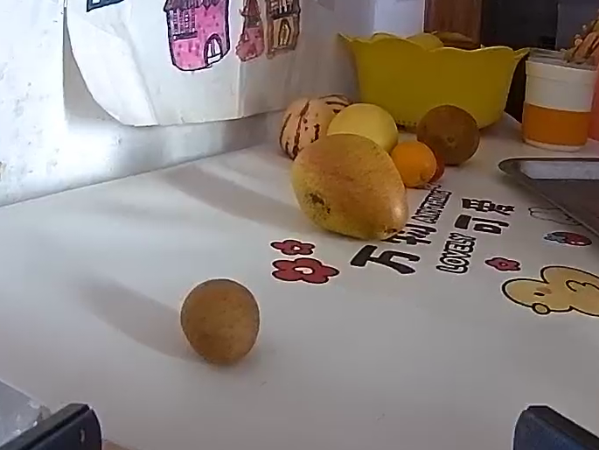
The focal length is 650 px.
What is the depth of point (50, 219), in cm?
27.7
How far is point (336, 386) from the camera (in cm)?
20.8
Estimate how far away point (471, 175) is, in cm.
51.9
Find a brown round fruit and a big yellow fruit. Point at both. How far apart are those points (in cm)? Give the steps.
Brown round fruit: pixel (449, 130), depth ≈ 53.3 cm
Big yellow fruit: pixel (347, 186), depth ≈ 33.3 cm
Offset across the image ≈ 12.2 cm
Depth offset = 53.3 − 33.3 = 20.0 cm
Total distance = √(offset across the image² + depth offset²) = √(12.2² + 20.0²) = 23.4 cm
